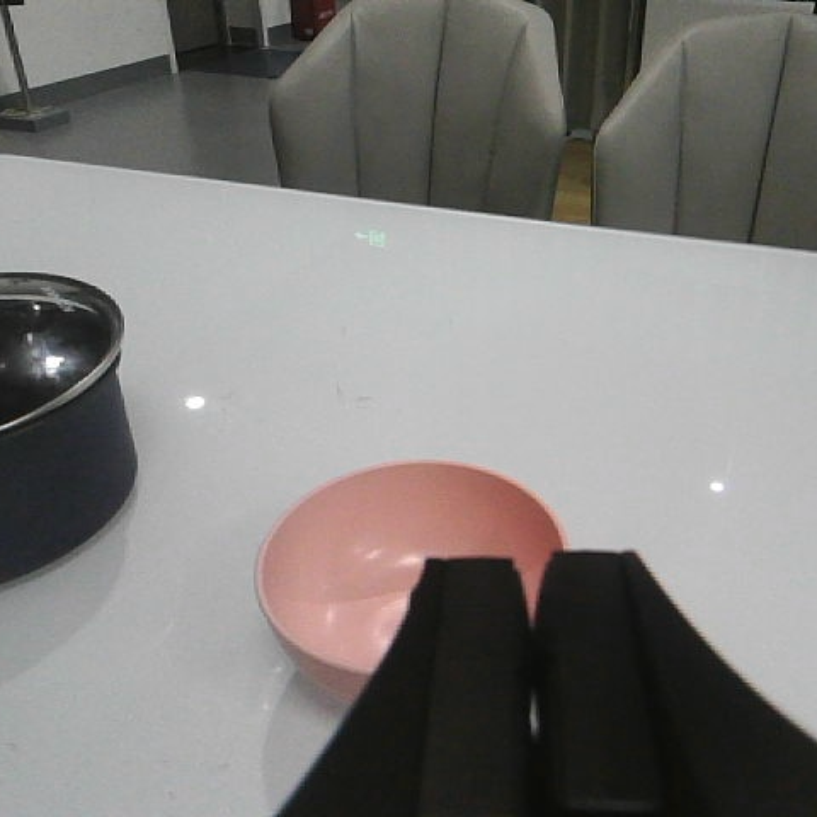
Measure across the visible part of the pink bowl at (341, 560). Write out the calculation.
True size ~ 13.3 cm
Edge pixels: (271, 624), (532, 495)
Size in the image = sqrt((532 - 271)**2 + (624 - 495)**2) = 291 px
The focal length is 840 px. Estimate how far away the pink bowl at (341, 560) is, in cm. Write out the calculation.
Depth = focal length * true size / size in the image = 840 * 13.3 / 291 = 38.4 cm
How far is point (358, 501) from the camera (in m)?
0.415
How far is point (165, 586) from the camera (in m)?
0.427
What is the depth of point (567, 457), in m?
0.528
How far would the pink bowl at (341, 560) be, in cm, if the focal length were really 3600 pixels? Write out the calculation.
Depth = focal length * true size / size in the image = 3600 * 13.3 / 291 = 164.5 cm
